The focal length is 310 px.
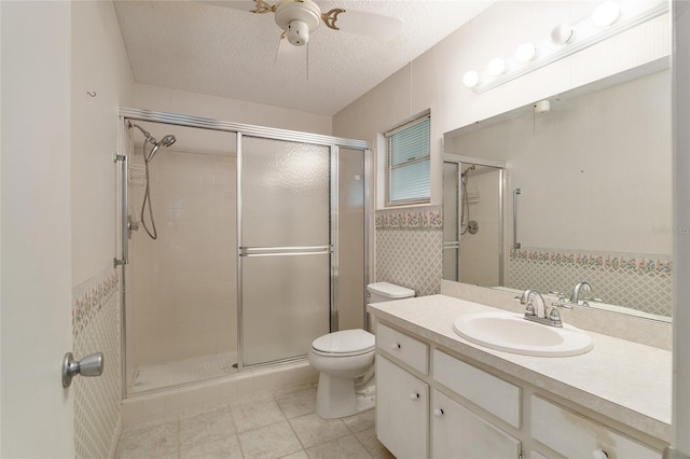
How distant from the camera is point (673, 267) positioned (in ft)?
0.88

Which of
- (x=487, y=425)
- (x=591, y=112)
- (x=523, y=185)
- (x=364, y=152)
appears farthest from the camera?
(x=364, y=152)

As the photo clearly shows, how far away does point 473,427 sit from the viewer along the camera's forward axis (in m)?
1.11

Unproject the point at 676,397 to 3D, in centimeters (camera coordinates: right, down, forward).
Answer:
(30, 15, 28)

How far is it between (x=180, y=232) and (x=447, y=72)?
2475 millimetres

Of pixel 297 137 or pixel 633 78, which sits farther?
pixel 297 137

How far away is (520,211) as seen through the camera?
61.9 inches

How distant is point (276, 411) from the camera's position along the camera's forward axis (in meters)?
2.12

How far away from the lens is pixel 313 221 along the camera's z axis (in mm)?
2576

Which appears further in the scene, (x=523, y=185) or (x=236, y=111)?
(x=236, y=111)

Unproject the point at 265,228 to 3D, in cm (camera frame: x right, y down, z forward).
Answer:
(-62, 0, 240)

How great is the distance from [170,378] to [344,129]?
2.66 meters

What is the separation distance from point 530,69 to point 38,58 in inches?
71.1

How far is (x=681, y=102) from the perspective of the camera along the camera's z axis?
0.28 meters

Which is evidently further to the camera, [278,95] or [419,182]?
[278,95]

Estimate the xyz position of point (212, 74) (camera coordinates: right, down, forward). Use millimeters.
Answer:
(-1052, -1233, 2459)

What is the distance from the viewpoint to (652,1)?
1123 millimetres

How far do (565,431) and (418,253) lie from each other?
1.44 m

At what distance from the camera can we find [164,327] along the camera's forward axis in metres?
2.70

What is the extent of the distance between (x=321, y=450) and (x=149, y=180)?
90.2 inches

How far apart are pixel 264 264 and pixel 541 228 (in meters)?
1.84

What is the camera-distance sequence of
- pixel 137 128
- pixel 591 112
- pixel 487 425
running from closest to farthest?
pixel 487 425 < pixel 591 112 < pixel 137 128

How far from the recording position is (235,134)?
7.73ft
